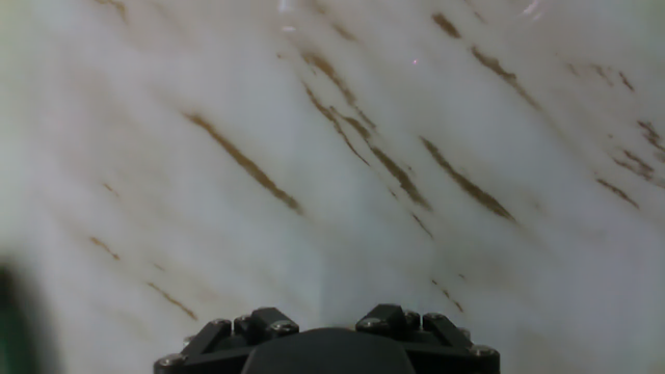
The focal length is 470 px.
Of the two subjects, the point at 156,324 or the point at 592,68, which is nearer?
the point at 592,68

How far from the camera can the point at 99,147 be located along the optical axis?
281mm

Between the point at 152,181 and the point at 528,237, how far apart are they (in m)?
0.226

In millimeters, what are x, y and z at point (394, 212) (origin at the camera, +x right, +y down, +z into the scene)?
(35, 18, 279)

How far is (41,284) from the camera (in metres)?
0.289

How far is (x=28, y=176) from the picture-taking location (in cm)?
28.4

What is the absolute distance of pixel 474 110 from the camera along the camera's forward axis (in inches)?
10.74

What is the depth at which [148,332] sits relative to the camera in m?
0.290

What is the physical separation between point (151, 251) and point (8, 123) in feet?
0.376

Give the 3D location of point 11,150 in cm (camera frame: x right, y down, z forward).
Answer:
(-19.5, -2.0, 28.3)

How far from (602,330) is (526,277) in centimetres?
5.6

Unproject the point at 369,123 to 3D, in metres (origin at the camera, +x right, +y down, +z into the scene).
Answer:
(0.020, -0.035, 0.275)

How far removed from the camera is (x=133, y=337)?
290mm

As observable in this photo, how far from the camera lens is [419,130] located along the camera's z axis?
275 millimetres

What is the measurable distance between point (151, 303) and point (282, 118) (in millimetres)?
139

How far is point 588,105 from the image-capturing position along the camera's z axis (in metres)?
0.270

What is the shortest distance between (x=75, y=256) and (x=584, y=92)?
31.6 centimetres

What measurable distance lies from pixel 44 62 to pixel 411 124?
0.220 meters

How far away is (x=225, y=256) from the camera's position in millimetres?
284
